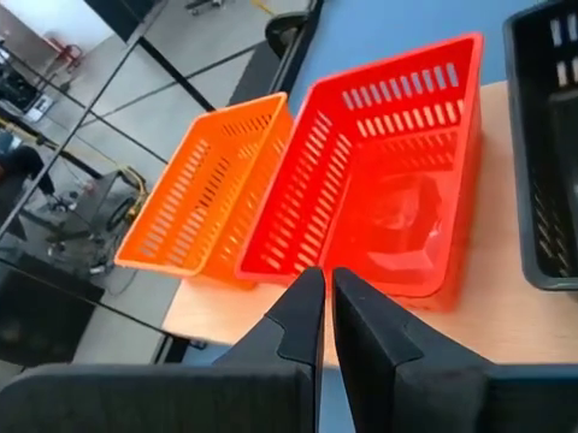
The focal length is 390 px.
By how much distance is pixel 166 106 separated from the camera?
3139 millimetres

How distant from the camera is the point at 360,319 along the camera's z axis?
0.075 metres

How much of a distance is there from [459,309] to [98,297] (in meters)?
2.323

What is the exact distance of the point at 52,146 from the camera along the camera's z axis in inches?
96.11

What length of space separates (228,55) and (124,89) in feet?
5.567

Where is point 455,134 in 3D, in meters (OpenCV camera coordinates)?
(0.107, -0.053, 0.249)

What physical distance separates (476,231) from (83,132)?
171.06 inches

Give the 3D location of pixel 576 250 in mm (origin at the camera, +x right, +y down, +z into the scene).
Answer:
(133, 16, 178)

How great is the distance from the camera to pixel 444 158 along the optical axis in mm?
249

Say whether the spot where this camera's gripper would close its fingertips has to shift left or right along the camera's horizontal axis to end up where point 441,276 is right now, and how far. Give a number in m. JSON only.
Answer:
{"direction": "right", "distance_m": 0.051}

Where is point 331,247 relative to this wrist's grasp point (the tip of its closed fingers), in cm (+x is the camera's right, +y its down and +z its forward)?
(1.8, 0.0, 15.0)

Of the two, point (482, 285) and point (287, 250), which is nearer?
point (482, 285)

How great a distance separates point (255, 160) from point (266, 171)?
14 millimetres

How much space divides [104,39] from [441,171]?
5.838 meters

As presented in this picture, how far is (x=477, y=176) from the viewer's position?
22.2 cm

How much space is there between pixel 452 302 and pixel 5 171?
2802mm

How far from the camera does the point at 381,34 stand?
0.448 meters

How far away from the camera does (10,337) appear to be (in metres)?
1.814

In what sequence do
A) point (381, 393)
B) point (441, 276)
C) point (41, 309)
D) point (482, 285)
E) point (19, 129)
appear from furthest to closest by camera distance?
point (19, 129) > point (41, 309) > point (482, 285) > point (441, 276) > point (381, 393)

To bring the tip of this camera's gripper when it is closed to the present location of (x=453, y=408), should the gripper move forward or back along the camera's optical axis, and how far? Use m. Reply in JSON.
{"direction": "back", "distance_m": 0.069}

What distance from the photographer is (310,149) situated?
26.0 centimetres

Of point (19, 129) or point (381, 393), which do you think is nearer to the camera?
point (381, 393)

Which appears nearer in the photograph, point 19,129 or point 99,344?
point 99,344

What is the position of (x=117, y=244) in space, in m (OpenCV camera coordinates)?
(-1.040, 0.172, 2.357)

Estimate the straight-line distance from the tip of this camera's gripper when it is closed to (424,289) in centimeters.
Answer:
6.6

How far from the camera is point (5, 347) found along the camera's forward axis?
179.7 centimetres

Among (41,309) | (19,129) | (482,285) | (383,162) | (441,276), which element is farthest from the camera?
(19,129)
